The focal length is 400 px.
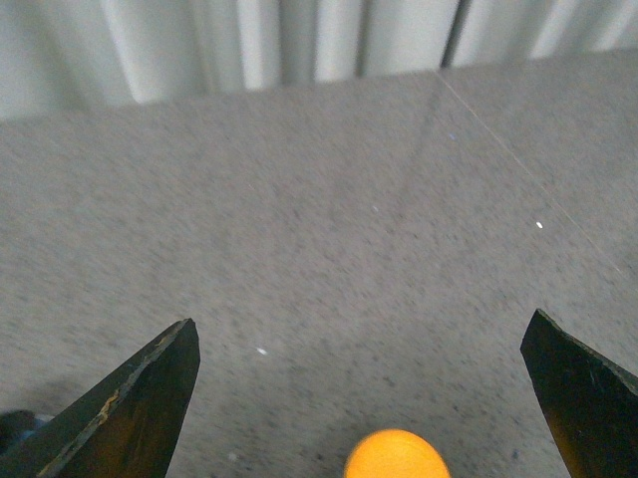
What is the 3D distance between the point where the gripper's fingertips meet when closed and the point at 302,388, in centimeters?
14.3

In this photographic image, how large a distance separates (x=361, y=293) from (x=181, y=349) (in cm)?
19.5

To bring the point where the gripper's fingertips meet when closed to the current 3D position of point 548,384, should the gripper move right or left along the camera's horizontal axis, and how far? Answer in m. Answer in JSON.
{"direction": "right", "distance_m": 0.044}

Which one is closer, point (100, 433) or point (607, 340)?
point (100, 433)

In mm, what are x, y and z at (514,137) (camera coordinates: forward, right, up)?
(404, 200, 110)

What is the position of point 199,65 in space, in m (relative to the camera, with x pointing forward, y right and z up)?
(0.421, -0.127, 0.191)

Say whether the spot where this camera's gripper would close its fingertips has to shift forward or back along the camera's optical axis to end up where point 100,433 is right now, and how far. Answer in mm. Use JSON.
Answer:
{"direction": "back", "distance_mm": 39}

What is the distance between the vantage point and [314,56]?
0.45 m

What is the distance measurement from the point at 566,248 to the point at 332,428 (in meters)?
0.23

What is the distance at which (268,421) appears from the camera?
8.52 inches

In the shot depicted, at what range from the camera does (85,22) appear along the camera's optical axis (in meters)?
0.35

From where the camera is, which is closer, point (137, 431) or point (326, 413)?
point (137, 431)

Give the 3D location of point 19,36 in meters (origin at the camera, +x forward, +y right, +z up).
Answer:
(0.347, -0.263, 0.183)

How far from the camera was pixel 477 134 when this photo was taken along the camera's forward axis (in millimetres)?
404

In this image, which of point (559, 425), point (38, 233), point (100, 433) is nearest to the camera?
point (100, 433)

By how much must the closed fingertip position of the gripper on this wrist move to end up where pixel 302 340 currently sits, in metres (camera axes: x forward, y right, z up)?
(0.147, -0.019, -0.038)

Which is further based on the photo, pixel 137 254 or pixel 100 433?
pixel 137 254

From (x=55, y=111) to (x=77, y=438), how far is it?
435mm

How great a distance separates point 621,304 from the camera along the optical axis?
279mm

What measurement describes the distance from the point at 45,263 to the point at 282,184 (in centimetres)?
18.4

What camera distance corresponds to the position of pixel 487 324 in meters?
0.26

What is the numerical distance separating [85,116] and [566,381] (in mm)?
448

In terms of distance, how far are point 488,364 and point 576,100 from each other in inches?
15.03

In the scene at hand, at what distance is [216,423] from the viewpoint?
21.4cm

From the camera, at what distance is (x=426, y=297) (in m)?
0.27

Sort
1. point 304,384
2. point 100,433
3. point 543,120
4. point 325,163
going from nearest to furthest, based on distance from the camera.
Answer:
point 100,433 → point 304,384 → point 325,163 → point 543,120

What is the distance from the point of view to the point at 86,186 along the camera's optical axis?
1.068 ft
